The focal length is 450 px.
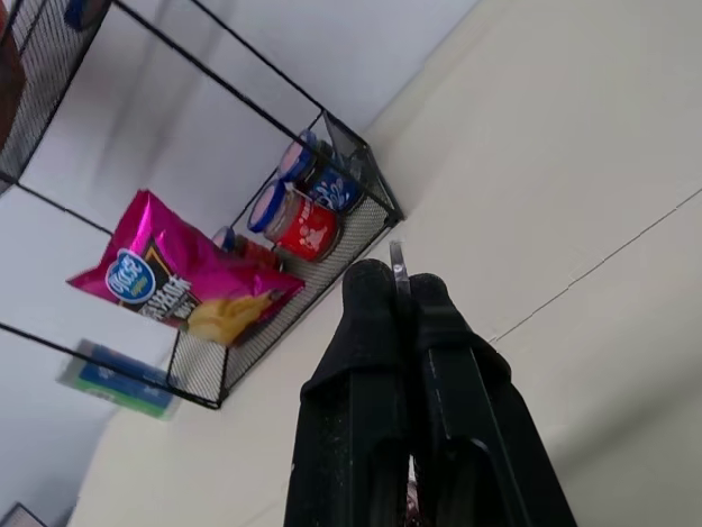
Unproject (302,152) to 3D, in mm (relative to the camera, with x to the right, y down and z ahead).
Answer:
(-47, -108, 430)

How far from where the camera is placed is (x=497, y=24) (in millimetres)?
443

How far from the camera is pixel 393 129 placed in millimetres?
503

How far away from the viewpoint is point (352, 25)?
51.0 cm

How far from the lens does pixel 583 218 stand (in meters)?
0.245

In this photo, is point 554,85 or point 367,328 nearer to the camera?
point 367,328

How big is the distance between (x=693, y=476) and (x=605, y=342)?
6.0 cm

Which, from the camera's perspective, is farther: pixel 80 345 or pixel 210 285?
pixel 80 345

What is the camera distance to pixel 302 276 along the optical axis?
483 mm

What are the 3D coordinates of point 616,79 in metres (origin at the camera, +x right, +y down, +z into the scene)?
(0.169, -0.118, 0.281)

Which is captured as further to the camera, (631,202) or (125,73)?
(125,73)

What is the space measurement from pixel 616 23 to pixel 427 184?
17.5 centimetres

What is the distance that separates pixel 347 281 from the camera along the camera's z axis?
0.096m

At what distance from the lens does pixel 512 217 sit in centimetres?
28.8

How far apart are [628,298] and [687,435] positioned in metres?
0.062

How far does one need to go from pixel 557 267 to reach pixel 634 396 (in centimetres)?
7.9

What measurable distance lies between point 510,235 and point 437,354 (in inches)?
9.23

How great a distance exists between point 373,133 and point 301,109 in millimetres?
97

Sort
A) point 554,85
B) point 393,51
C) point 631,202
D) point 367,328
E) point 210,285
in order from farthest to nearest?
point 393,51 → point 210,285 → point 554,85 → point 631,202 → point 367,328

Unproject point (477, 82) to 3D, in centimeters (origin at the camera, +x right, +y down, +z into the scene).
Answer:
(11.9, -16.9, 41.3)

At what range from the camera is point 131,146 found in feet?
1.821

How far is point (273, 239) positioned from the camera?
44.8cm

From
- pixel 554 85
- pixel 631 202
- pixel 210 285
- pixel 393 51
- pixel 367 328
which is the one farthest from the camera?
pixel 393 51
